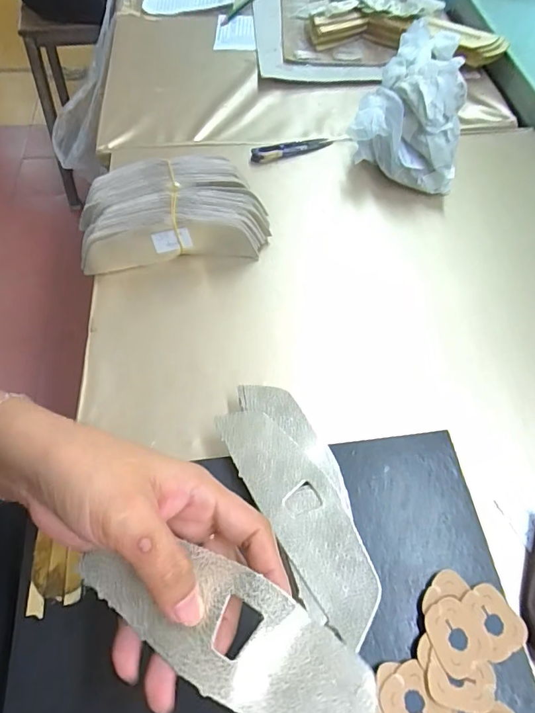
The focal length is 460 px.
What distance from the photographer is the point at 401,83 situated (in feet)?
1.583

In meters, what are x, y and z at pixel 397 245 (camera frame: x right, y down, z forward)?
(0.137, -0.117, 0.481)

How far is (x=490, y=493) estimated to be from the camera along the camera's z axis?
1.126ft

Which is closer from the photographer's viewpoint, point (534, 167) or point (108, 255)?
point (108, 255)

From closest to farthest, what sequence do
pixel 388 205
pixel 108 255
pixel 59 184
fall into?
pixel 108 255
pixel 388 205
pixel 59 184

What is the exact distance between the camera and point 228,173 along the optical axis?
45.6 cm

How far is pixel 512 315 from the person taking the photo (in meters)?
0.432

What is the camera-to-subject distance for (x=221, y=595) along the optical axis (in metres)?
0.209

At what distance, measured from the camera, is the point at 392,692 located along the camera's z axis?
0.853 feet

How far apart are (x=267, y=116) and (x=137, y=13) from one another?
34.6cm

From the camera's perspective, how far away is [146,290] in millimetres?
443

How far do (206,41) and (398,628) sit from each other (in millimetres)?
784

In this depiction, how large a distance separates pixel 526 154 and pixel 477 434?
42.6 centimetres

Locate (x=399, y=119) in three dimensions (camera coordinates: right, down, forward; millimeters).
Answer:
(136, -245, 472)

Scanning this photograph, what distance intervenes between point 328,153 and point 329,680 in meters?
0.519

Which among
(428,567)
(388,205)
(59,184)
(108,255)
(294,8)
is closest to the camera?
(428,567)

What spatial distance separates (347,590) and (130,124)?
599 millimetres

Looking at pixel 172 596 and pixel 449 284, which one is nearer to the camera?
pixel 172 596

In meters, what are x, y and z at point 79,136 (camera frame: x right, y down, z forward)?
(-0.338, -0.394, 0.820)

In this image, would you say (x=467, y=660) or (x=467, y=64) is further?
(x=467, y=64)

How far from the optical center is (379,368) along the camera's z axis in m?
0.407

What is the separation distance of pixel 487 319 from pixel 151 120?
46.8 cm

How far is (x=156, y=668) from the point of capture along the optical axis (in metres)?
0.200
